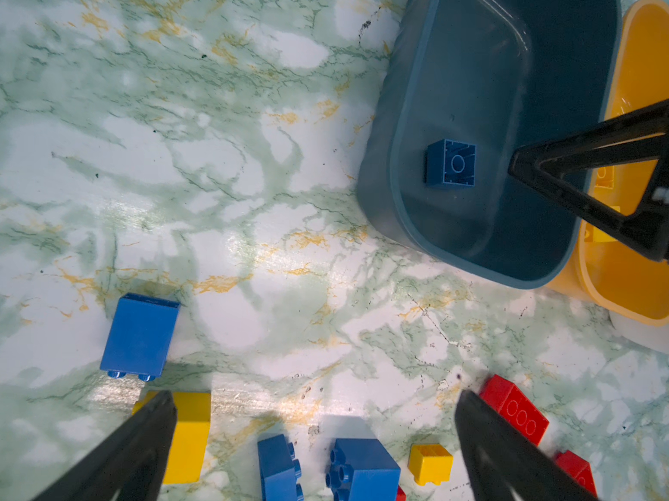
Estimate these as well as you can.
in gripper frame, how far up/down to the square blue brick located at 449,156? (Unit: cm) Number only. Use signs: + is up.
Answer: 3.9
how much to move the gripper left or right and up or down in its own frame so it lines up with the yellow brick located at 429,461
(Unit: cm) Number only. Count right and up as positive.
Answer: 9.6, -17.0
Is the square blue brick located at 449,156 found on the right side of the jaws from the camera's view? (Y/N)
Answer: Y.
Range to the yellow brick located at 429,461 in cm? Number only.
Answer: 23.7
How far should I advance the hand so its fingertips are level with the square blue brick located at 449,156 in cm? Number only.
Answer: 17.4
